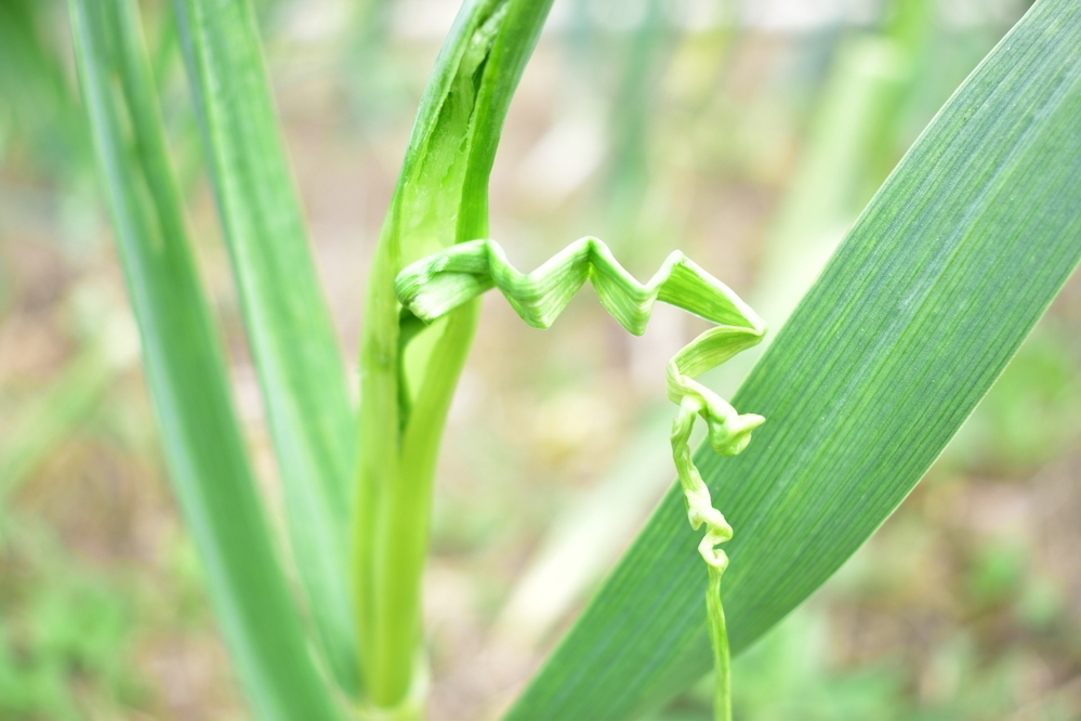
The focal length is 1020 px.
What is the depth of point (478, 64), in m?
0.190
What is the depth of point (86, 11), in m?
0.249
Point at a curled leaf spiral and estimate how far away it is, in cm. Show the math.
Pixel: (632, 312)
Endpoints: (492, 240), (729, 715)
Apparent size = √((729 - 492)² + (715 - 240)²) = 531 px
True size ≈ 10.0 cm
Distance = focal length · true size / apparent size = 1020 · 10.0 / 531 = 19.2 cm
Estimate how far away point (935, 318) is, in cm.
19.5
